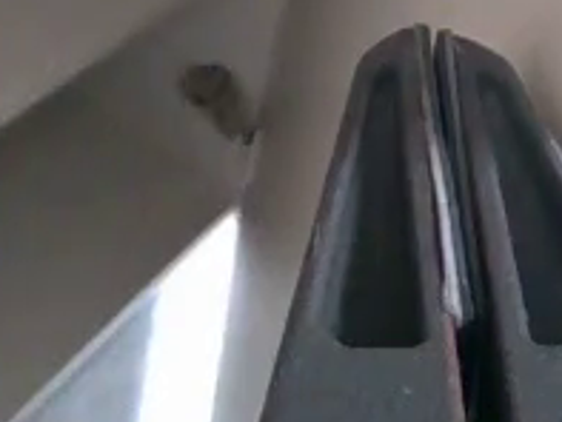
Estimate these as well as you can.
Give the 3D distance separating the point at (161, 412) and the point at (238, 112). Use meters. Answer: Just about 0.272 meters.
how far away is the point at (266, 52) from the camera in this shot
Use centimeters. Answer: Maybe 60.7 centimeters.
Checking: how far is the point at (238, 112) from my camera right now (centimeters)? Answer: About 65.5 centimeters from the camera.
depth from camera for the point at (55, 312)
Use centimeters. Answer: Estimated at 63.5 centimeters.
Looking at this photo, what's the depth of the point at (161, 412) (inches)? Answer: Maybe 30.8 inches.
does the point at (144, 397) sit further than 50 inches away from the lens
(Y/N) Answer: N
